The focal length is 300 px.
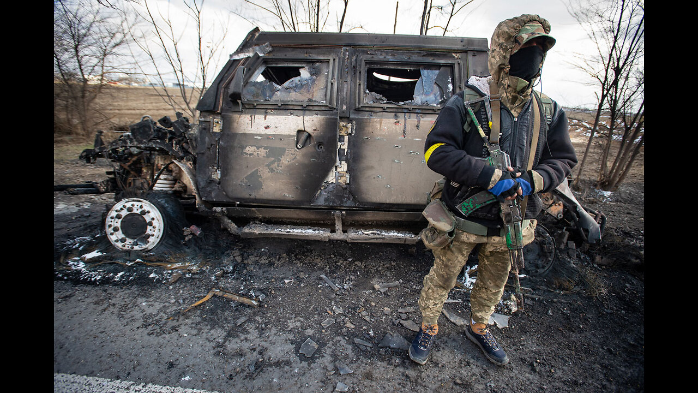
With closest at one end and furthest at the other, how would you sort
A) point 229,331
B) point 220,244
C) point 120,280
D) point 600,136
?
point 229,331
point 120,280
point 220,244
point 600,136

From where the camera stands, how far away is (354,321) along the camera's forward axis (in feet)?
8.02

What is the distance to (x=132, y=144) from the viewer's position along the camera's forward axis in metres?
3.15

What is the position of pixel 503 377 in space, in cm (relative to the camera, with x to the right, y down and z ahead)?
(101, 118, 196)

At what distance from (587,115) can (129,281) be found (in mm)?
9250

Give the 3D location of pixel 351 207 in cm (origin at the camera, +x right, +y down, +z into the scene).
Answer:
(3, 11, 309)

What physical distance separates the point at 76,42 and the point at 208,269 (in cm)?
693

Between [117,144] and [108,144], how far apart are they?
0.13m

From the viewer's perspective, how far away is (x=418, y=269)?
3.21m

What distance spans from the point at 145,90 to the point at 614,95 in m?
15.7

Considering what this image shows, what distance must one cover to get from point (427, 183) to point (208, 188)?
223cm

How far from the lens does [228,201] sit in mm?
3113

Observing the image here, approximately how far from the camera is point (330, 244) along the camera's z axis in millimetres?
3596

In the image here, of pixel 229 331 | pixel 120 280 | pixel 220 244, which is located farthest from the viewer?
pixel 220 244

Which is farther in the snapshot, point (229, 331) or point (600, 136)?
point (600, 136)

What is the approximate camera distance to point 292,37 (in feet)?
10.3

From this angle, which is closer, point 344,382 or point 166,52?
point 344,382

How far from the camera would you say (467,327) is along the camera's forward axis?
2.34 meters

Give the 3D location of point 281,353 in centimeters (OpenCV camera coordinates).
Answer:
(-46, 108, 206)

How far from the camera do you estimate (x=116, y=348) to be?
206 cm

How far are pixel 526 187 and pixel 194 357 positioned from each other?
2.31 metres

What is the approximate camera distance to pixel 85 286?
2.73 meters
